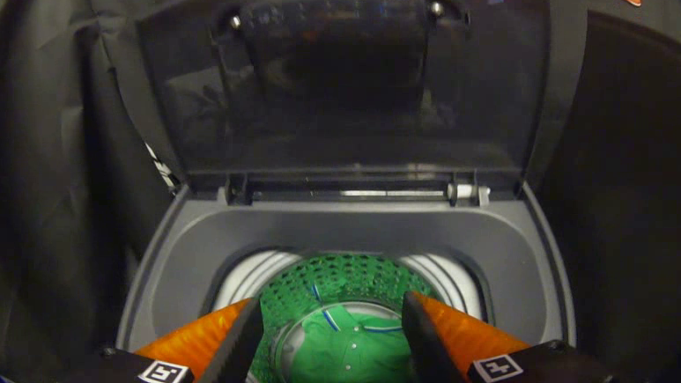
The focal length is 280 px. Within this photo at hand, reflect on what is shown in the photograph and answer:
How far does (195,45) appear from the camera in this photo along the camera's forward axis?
203 mm

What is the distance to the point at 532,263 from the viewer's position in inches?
7.98

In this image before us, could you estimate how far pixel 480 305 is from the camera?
0.255m

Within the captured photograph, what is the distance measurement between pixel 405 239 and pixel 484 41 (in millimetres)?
236

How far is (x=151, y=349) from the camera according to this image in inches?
2.93

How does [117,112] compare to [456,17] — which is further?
[117,112]

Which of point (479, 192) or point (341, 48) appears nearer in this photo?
point (341, 48)

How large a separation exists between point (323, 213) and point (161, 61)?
9.68 inches

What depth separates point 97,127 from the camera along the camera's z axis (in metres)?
0.459

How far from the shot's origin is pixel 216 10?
18.0 cm

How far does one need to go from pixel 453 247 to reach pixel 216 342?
26.3cm

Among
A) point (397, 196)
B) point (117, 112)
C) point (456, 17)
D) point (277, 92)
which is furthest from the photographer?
point (117, 112)

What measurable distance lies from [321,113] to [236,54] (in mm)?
100

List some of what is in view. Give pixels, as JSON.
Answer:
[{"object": "drum", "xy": [342, 284]}]

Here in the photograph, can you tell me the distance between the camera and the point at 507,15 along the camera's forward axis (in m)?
0.161

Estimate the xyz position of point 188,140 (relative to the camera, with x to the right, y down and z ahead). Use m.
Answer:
(-0.165, -0.063, 0.272)

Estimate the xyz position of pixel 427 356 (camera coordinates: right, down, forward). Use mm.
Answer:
(36, 77, 93)

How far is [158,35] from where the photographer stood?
0.631 ft
